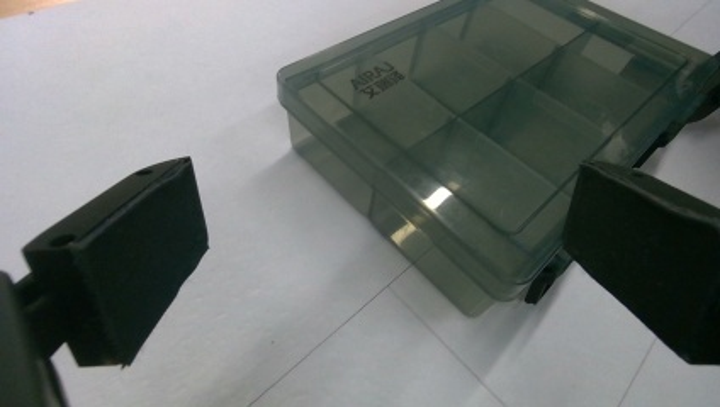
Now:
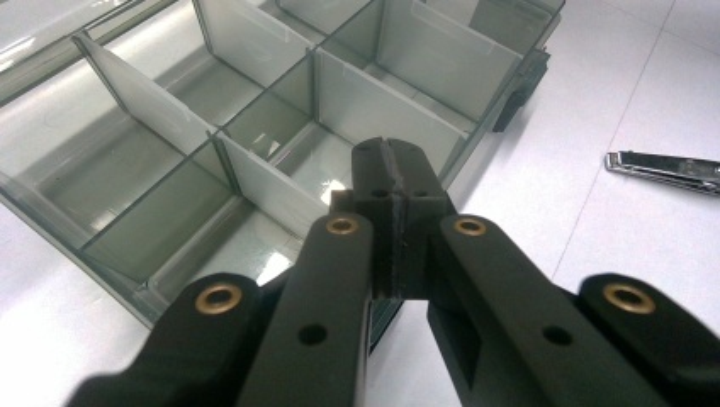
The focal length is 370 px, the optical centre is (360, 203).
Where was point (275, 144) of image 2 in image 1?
hidden
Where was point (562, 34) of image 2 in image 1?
hidden
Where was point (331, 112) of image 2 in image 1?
[507, 129]
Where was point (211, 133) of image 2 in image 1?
[451, 118]
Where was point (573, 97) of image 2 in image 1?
[699, 153]
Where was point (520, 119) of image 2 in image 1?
[651, 162]
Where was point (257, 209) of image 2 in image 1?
hidden
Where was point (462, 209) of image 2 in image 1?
hidden
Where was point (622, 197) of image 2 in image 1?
out of view
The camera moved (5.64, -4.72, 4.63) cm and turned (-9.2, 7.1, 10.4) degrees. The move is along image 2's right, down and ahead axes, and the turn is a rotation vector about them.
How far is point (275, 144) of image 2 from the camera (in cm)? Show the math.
In image 1: hidden, so can't triangulate
Depth ≈ 15.2 cm
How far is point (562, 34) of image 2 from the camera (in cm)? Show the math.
In image 1: hidden, so can't triangulate
Depth ≈ 21.6 cm
